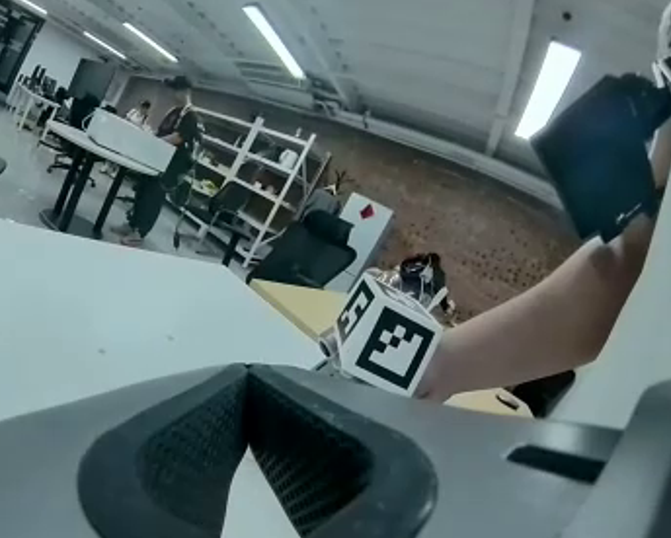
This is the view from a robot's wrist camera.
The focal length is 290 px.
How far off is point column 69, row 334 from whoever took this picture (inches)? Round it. Roughly 9 in.
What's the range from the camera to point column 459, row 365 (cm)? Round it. Depth: 28 cm.
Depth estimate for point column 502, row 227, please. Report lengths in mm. 3474 mm, roughly.
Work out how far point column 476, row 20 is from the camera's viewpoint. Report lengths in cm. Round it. Approximately 179 cm.
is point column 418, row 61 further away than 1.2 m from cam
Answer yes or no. yes
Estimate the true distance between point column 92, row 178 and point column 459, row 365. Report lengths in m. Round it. My estimate is 4.44 m.
